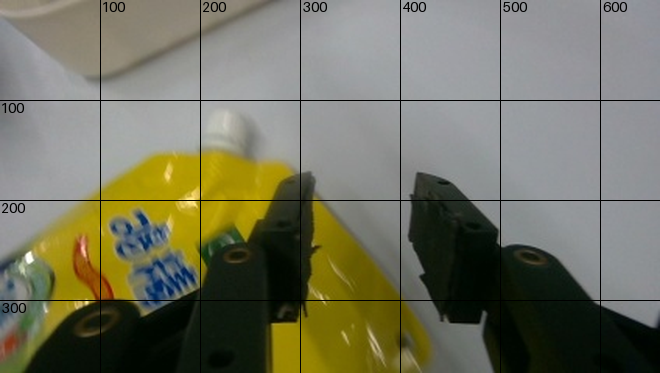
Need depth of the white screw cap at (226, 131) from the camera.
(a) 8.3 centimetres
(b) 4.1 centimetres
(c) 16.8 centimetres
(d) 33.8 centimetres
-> (c)
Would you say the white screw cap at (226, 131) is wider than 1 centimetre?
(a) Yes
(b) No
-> (a)
